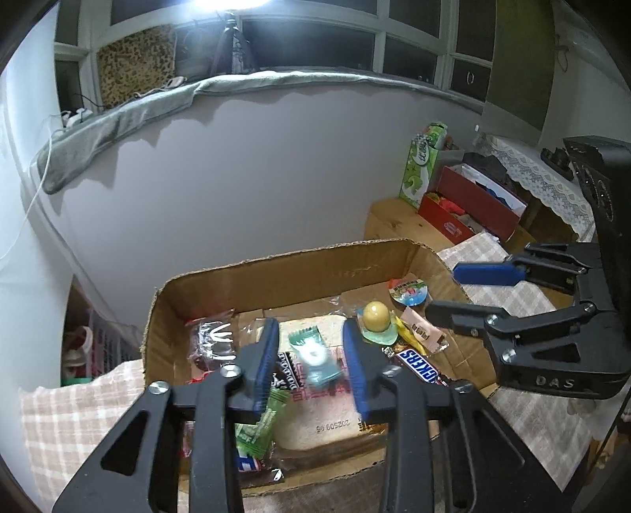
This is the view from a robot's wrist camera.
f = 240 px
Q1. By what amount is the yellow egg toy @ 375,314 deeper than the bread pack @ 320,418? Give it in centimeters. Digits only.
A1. 7.3

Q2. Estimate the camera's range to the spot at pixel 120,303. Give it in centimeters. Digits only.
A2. 56.3

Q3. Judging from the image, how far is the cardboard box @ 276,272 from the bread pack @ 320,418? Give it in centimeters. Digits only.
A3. 12.7

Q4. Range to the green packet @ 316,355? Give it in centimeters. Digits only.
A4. 16.0

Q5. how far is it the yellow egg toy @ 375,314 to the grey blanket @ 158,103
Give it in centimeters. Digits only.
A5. 51.2

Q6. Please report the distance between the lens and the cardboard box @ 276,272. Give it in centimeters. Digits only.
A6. 21.4

